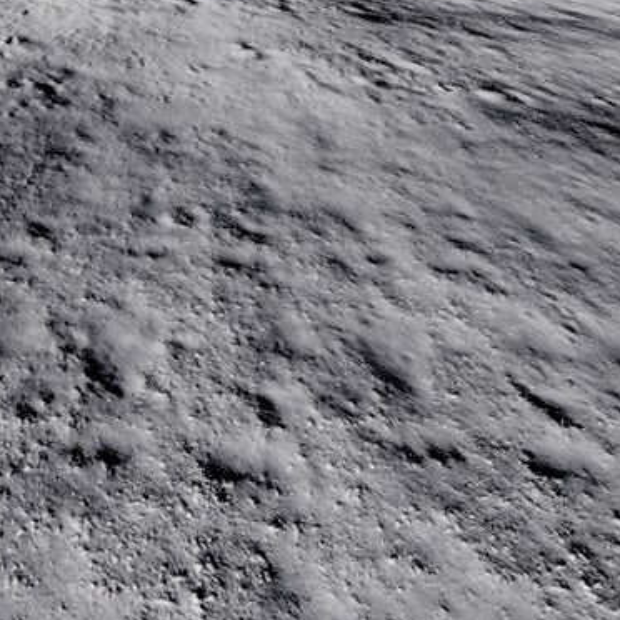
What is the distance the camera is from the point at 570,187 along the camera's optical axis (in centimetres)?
1354

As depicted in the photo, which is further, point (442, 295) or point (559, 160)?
point (559, 160)

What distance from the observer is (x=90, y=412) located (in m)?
6.94

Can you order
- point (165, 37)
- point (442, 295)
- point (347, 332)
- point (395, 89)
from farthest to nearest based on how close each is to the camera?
point (165, 37) > point (395, 89) > point (442, 295) > point (347, 332)

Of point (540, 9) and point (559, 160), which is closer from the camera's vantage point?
point (559, 160)

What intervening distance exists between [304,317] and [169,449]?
10.1 ft

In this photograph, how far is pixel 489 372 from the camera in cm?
840

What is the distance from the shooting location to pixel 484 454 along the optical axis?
7303mm

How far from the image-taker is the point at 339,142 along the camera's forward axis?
46.1 ft

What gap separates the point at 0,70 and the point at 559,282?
1661 centimetres

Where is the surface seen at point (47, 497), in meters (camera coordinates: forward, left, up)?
(6.07, 2.96, -2.08)

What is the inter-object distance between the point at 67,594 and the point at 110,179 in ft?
27.6

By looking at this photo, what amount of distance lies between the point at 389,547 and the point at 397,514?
412 mm

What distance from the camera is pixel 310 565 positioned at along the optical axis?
235 inches

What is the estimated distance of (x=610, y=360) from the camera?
8.94 metres

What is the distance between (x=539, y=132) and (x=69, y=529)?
16.1 meters

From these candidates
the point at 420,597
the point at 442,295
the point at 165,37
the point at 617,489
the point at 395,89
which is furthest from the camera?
the point at 165,37

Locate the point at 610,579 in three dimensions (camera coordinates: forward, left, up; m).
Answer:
(6.34, -3.24, -2.87)

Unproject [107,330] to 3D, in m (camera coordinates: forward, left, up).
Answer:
(8.01, 3.09, -0.29)

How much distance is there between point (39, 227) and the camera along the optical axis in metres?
9.70

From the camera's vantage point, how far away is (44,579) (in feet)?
18.0

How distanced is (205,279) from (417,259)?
161 inches
